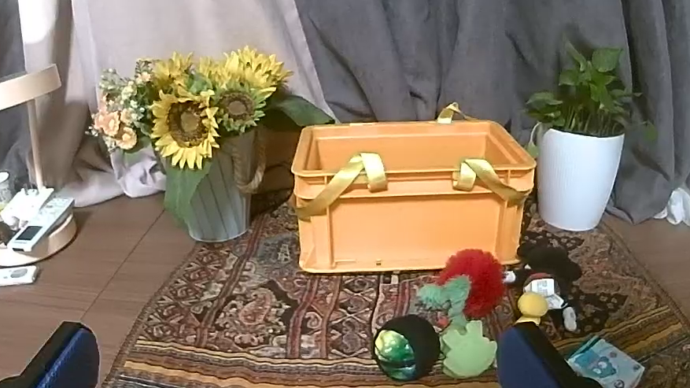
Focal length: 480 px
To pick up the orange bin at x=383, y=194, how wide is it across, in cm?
28.8 centimetres
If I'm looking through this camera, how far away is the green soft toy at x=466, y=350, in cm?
41.8 centimetres
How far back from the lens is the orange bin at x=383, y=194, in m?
0.554 metres
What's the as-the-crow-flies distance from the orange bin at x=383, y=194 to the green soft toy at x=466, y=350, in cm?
20.8 centimetres
